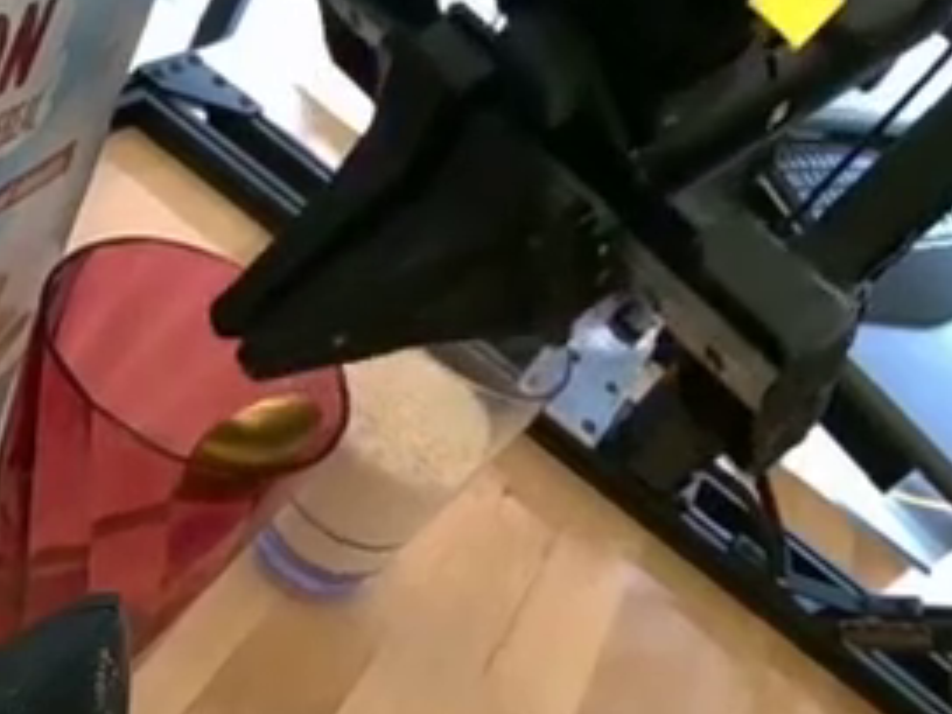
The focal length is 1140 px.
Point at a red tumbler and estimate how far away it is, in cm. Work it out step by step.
Location: (120, 453)
Opposite edges: (4, 435), (267, 510)
Apparent size = √((267 − 4)² + (510 − 435)²) = 273 px
Real size ≈ 7.7 cm
Depth = focal length × real size ÷ apparent size = 1140 × 7.7 ÷ 273 = 32.2 cm
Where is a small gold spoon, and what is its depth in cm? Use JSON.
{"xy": [260, 435], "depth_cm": 31.8}
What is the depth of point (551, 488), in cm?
63.8
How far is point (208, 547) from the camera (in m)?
0.325
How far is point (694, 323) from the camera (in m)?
0.251
